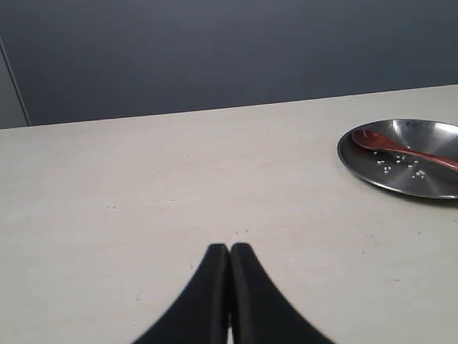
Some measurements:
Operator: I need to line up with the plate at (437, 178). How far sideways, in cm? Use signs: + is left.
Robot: -25.5
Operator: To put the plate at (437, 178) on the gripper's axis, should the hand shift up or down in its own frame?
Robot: down
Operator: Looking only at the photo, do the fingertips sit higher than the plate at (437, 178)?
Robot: no
